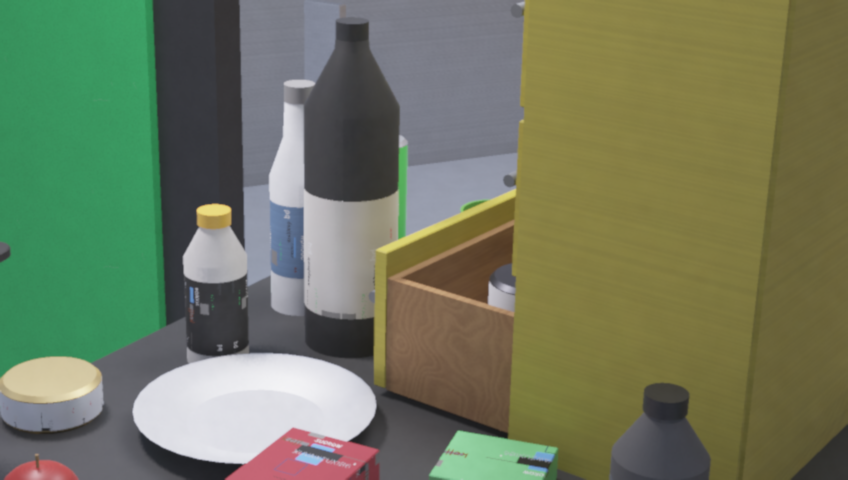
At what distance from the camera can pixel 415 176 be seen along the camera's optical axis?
196.20 inches

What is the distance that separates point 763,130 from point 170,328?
2.175 ft

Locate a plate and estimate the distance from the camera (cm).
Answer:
(250, 404), 125.2 cm

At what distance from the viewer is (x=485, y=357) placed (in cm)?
119.9

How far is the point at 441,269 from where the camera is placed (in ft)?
4.240

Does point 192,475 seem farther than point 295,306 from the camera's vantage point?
No

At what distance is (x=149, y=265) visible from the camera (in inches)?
100.05

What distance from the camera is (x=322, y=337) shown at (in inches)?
53.37

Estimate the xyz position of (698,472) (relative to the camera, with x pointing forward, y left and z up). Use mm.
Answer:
(948, -180, -153)

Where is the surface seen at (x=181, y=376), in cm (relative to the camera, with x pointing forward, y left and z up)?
(127.3, 21.4, -12.0)

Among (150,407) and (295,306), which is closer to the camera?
(150,407)

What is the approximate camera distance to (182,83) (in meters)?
2.396

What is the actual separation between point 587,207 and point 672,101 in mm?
112

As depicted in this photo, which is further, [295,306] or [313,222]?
[295,306]

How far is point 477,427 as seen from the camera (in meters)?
1.231

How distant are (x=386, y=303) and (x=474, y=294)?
0.127 metres

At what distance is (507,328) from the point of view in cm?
117.7

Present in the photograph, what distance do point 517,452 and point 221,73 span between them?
1367 mm
